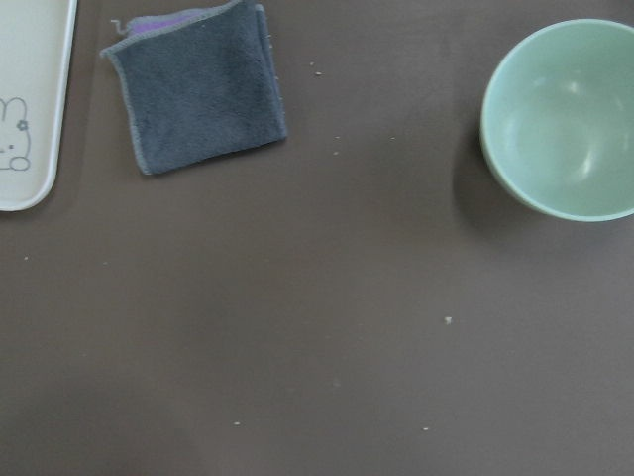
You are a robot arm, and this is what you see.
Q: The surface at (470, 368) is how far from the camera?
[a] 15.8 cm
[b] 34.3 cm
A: b
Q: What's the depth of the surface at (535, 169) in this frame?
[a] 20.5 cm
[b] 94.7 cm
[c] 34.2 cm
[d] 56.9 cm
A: c
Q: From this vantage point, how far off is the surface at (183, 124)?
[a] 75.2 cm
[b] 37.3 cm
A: b
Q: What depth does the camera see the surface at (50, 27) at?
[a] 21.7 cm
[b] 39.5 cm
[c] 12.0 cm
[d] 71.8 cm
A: b
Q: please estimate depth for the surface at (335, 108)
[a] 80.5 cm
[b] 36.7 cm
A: b
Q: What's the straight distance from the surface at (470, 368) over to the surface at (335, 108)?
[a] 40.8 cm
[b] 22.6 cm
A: b
